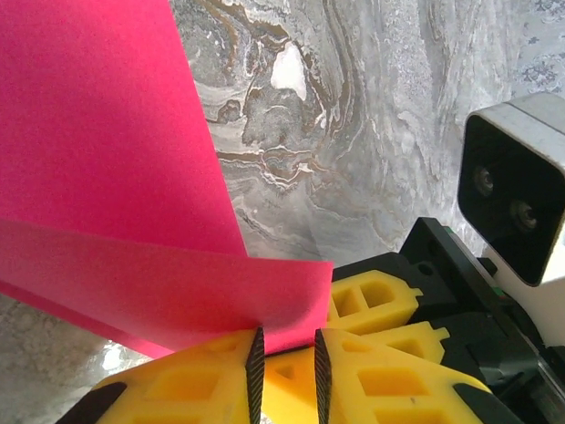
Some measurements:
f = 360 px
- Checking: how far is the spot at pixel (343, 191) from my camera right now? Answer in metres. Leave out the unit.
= 0.175
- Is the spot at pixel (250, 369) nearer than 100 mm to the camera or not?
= Yes.
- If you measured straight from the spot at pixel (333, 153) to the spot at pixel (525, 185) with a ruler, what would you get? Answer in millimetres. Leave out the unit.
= 83
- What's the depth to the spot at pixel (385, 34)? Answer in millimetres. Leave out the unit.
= 184
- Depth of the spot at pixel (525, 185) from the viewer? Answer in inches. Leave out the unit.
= 3.7
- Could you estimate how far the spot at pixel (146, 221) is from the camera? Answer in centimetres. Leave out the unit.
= 9.4
